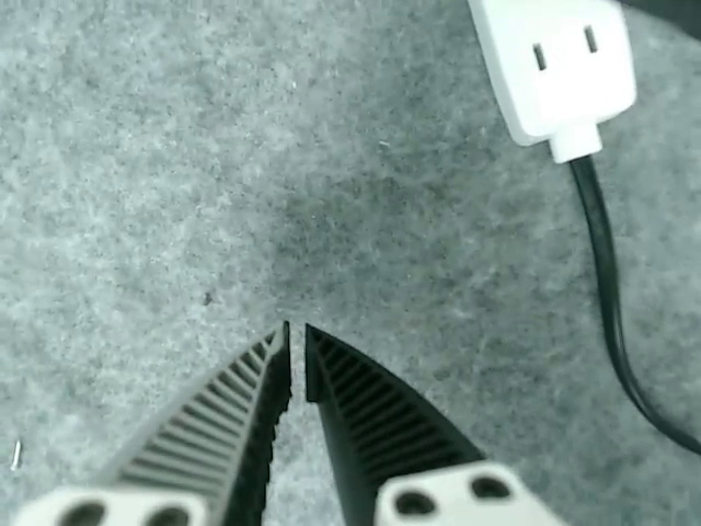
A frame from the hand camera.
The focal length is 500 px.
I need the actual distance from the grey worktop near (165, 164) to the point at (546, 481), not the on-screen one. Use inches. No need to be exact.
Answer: The real-world distance between the grey worktop near (165, 164) and the point at (546, 481) is approximately 5 in.
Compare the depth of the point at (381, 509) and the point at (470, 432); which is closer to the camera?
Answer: Weighing the point at (381, 509) against the point at (470, 432) for camera distance, the nearer is the point at (381, 509).
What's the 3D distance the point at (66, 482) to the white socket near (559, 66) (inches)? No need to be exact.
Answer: The actual distance between the point at (66, 482) and the white socket near (559, 66) is close to 6 in.
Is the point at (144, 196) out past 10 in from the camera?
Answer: No
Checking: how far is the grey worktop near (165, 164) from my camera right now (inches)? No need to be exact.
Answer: From the lens, the grey worktop near (165, 164) is about 5 in away.
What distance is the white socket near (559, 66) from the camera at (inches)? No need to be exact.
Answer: The depth at the white socket near (559, 66) is 4 in.
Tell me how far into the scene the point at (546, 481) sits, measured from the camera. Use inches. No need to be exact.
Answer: The depth at the point at (546, 481) is 5 in.
